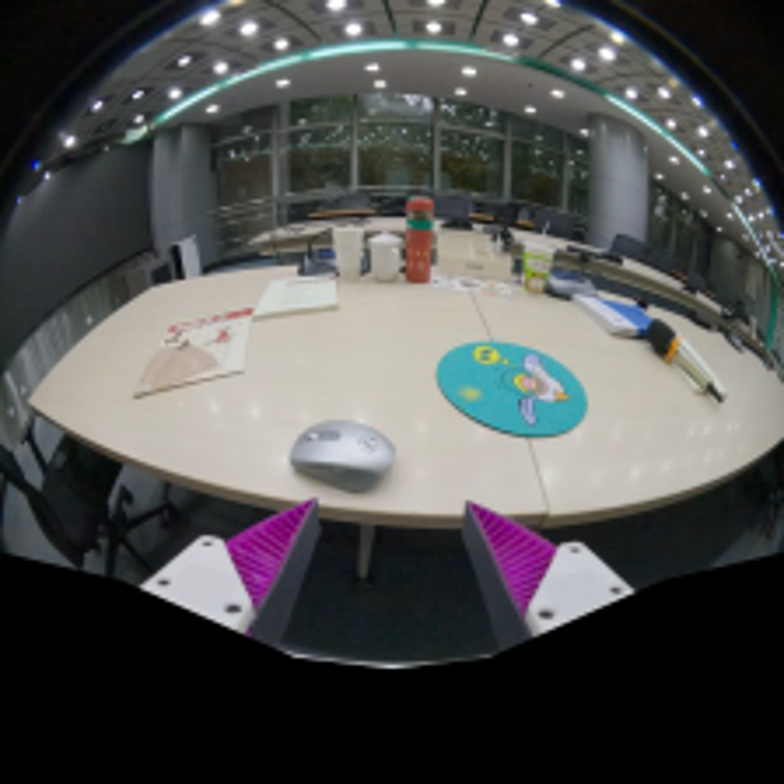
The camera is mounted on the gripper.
From the image, the width of the small grey mouse at column 348, row 456 is estimated at 54 millimetres.
